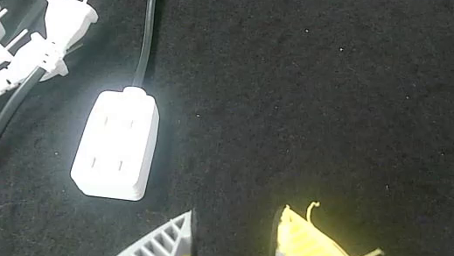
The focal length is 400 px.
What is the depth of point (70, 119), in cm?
20.4
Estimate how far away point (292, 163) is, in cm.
19.8
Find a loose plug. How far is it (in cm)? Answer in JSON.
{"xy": [70, 6], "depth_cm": 19.6}
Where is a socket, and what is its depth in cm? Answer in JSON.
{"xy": [115, 156], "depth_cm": 17.5}
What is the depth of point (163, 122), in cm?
20.5
